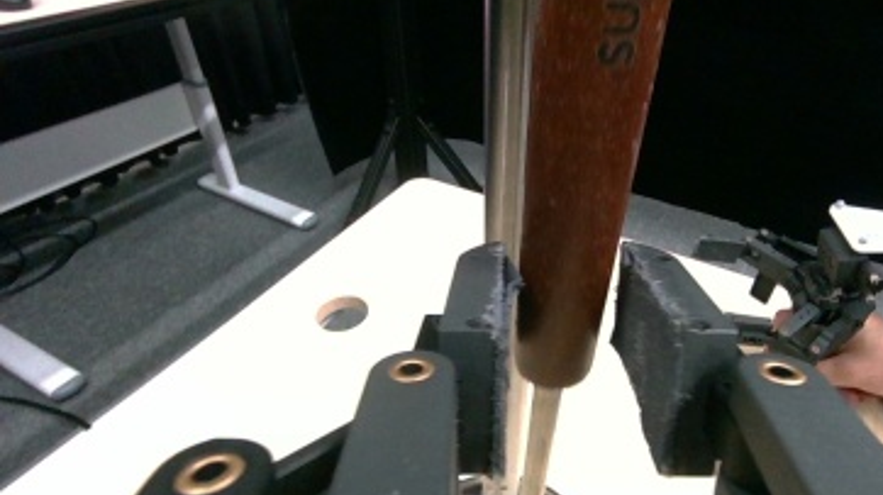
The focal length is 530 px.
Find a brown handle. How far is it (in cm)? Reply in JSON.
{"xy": [606, 1], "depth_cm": 7.0}
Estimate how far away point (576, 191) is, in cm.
8.4
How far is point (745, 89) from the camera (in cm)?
111.4
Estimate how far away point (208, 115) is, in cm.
165.8
